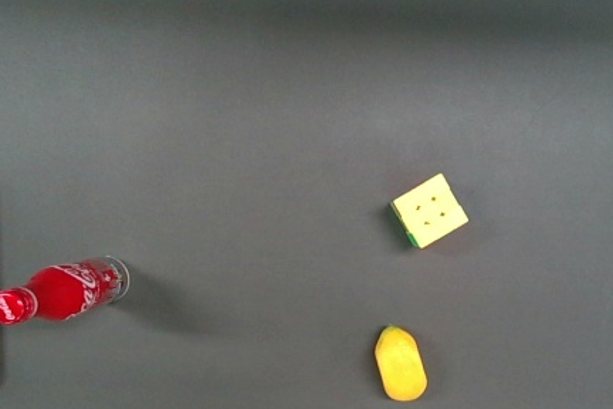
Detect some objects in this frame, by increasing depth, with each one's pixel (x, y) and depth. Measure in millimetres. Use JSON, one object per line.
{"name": "yellow sponge", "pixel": [429, 212], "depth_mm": 555}
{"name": "yellow lemon", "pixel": [396, 352], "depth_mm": 584}

